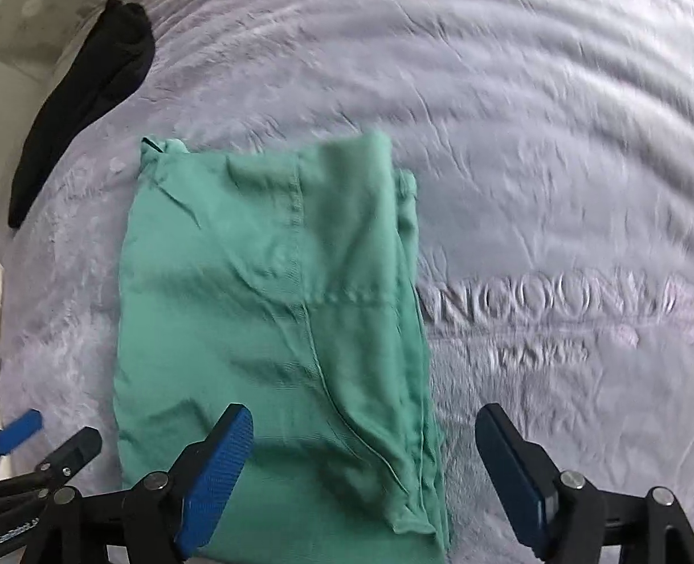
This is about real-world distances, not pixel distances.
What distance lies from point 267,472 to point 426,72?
0.329 meters

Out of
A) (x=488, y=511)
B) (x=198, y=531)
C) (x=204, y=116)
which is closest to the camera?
(x=198, y=531)

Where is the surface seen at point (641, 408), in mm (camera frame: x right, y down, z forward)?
(177, 71, 145)

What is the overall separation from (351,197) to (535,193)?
0.126 m

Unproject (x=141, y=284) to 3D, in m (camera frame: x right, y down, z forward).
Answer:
(-0.163, -0.002, 0.244)

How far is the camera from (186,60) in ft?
1.215

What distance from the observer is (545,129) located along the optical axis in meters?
0.220

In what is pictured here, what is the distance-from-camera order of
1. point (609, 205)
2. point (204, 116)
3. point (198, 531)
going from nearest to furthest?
point (198, 531) → point (609, 205) → point (204, 116)

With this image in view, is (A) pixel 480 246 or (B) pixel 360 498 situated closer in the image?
(B) pixel 360 498

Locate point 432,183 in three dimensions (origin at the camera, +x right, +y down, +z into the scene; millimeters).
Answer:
(59, -70, 235)

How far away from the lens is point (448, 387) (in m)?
0.184

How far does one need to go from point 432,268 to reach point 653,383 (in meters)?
0.166

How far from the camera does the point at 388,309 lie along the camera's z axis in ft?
0.614

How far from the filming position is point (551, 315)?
0.182 m

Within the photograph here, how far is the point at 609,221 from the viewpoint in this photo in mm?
186

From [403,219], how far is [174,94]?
1.124 ft

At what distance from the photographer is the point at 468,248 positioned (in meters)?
0.212

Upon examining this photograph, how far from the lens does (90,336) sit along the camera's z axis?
0.315 m

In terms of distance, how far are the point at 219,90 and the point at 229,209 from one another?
0.594 feet

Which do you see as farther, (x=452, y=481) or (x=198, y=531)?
(x=452, y=481)

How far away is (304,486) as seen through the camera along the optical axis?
0.183 m

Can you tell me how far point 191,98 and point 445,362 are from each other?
1.237 ft

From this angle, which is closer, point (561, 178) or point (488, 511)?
point (488, 511)
